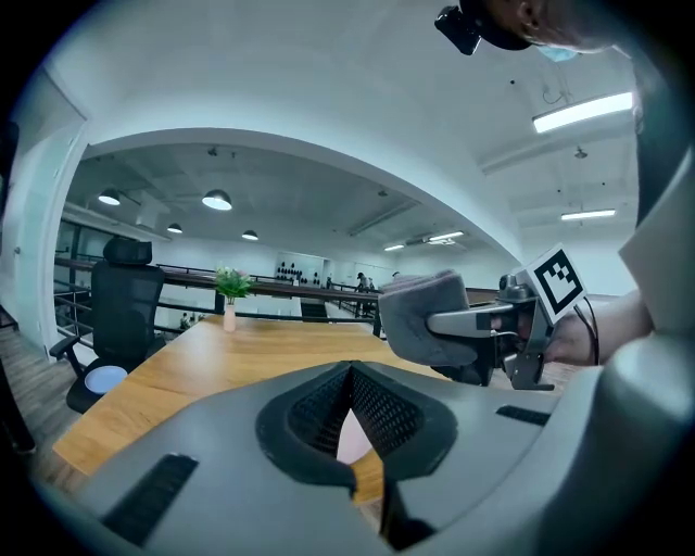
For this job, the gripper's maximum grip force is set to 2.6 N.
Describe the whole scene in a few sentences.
The view looks out over a wooden table in a large, bright indoor space with white walls and ceiling lights. A gripper on the right holds a folded grey cloth, and another gripper's dark jaws are in the foreground. An office chair, a vase of flowers and a railing can be seen further back.

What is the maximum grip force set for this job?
The maximum grip force is set to 2.6 N.

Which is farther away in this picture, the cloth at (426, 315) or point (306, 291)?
Point (306, 291)

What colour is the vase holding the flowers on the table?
The vase is pink.

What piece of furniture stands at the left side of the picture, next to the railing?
A black office chair

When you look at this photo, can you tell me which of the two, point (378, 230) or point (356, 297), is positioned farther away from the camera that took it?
Point (378, 230)

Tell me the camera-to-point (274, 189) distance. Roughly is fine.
~11 ft

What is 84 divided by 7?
12

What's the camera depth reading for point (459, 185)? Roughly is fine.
~6 ft

